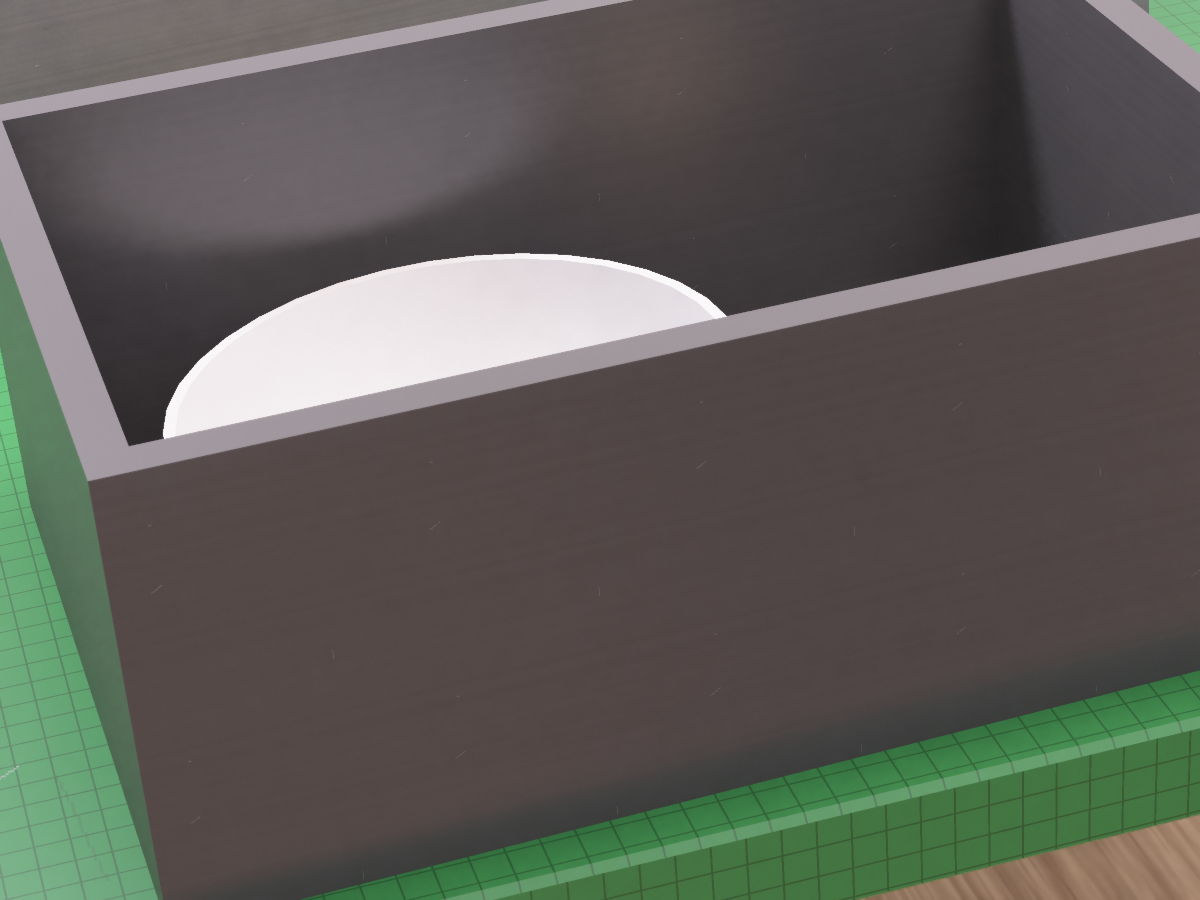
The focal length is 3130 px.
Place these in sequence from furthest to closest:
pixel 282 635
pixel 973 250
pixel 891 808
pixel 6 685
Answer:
1. pixel 973 250
2. pixel 6 685
3. pixel 891 808
4. pixel 282 635

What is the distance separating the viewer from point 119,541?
65.6cm

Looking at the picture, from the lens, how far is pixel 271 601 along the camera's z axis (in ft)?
2.212

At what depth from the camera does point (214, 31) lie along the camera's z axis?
0.956 metres

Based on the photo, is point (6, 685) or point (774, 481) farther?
point (6, 685)

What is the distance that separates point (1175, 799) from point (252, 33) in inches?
15.07

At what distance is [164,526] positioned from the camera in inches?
25.88

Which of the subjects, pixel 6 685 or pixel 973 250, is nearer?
pixel 6 685

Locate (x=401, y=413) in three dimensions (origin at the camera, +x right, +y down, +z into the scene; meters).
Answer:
(-0.042, -0.008, 0.662)

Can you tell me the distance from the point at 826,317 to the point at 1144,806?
0.522ft

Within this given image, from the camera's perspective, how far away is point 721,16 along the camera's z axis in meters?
0.856

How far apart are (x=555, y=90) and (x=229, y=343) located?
0.115m

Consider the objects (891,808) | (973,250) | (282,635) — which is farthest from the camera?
(973,250)

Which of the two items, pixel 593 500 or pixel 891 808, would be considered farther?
pixel 891 808

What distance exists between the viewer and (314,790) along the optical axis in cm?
70.2

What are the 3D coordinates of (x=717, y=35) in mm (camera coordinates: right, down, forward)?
(32, -114, 858)

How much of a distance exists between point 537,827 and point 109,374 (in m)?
0.203

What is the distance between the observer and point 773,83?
871 mm

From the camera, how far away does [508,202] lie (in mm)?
863

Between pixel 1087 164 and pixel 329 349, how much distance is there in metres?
0.210

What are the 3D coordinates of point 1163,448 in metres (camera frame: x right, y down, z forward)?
(0.132, 0.000, 0.731)

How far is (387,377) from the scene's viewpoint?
845 millimetres

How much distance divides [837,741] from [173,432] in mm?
182
